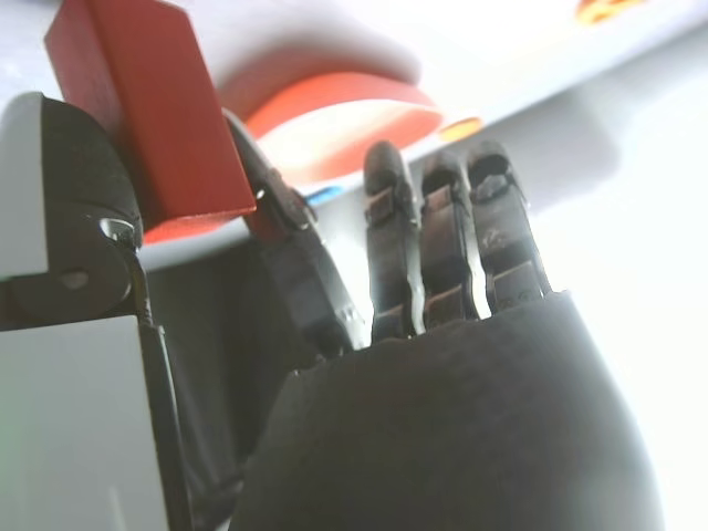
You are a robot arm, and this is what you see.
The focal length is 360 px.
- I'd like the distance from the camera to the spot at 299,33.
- Looks like 142 mm.
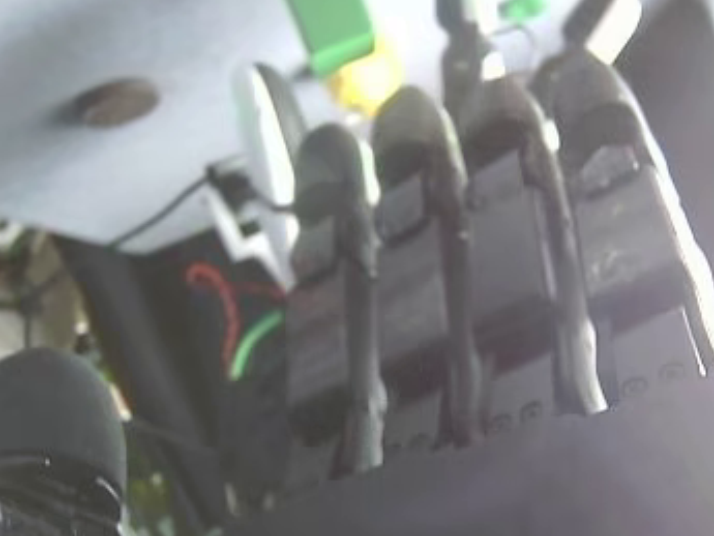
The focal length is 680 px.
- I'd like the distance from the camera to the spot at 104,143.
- Looks like 442 mm.
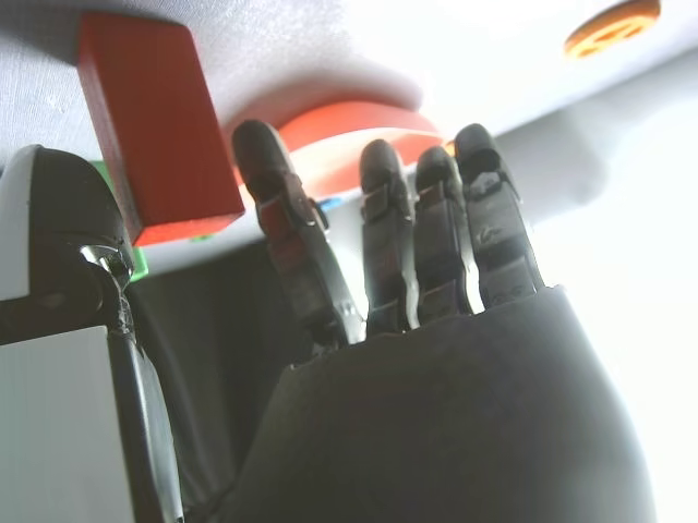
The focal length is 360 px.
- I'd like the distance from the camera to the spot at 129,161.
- Looks like 96 mm.
